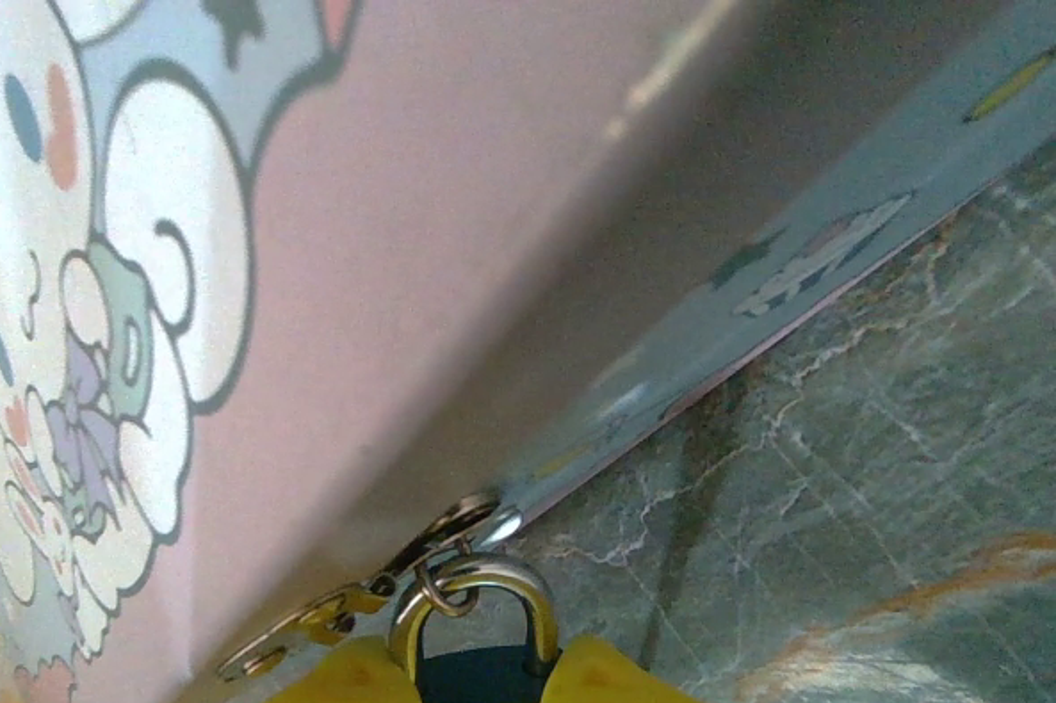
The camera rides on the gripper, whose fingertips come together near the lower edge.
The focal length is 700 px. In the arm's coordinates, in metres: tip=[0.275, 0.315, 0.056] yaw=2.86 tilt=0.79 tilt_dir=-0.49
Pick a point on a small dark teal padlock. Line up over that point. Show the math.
Small dark teal padlock: at (479, 694)
Spot straight below the gripper: (650, 581)
Error right in the picture ≈ 0.007 m (measured in the arm's xy plane; from this camera angle, the point appears left of the landing spot)
Error up in the picture ≈ 0.007 m (measured in the arm's xy plane; from this camera angle, the point appears below the landing spot)
Picture right, in the arm's axes = (cos(yaw), sin(yaw)) = (cos(2.86), sin(2.86)) = (-0.961, 0.278)
Picture up, in the arm's axes = (-sin(yaw), cos(yaw)) = (-0.278, -0.961)
Move = error right × picture right + error up × picture up = 0.007 × (-0.961, 0.278) + 0.007 × (-0.278, -0.961) = (-0.009, -0.005) m
New position = tip + move = (0.275, 0.315) + (-0.009, -0.005) = (0.266, 0.310) m
Distance to move = √((-0.009)² + (-0.005)²) = 0.010 m
Lined up before the move (within 0.02 m)? 0.010 < 0.02, so yes
